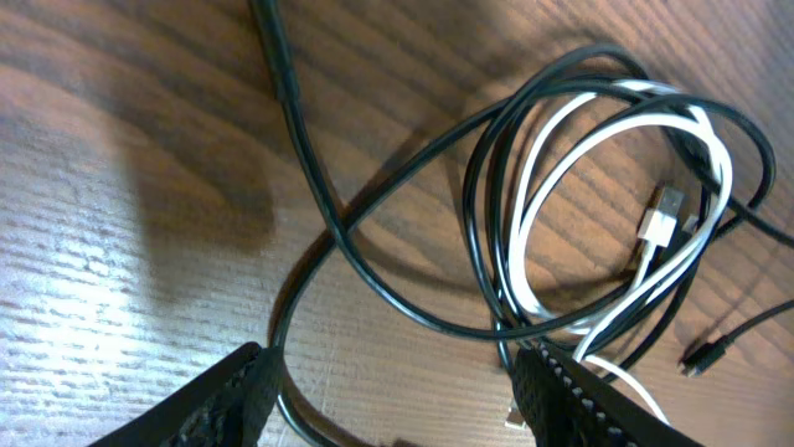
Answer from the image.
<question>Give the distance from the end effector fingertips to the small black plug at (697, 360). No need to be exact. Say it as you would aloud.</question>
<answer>Nine inches.</answer>
